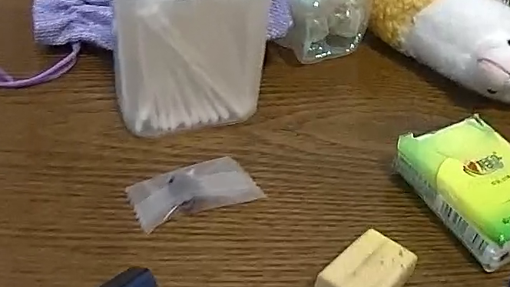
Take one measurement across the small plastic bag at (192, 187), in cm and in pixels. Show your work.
Physical span ≈ 1.8 cm
Edges: (186, 166), (200, 211)
Span in the image = √((200 − 186)² + (211 − 166)²) = 47 px
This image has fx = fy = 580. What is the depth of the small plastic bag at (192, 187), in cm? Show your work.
Depth = focal length × physical span ÷ span in the image = 580 × 1.8 ÷ 47 = 22.2 cm
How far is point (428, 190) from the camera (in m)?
0.224
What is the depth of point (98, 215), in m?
0.200
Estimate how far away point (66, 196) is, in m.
0.204
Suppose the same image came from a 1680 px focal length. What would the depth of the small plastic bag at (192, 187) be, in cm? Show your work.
Depth = focal length × physical span ÷ span in the image = 1680 × 1.8 ÷ 47 = 64.3 cm
